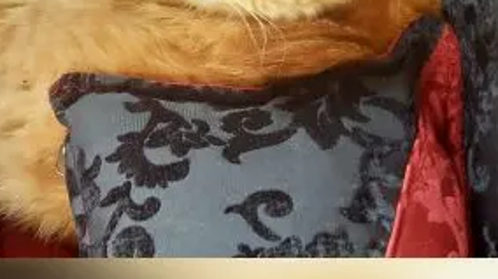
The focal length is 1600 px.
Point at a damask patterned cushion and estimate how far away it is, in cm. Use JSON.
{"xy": [274, 160], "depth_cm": 88.3}
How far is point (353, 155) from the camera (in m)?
0.890
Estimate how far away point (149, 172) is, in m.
0.891
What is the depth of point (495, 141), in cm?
90.9
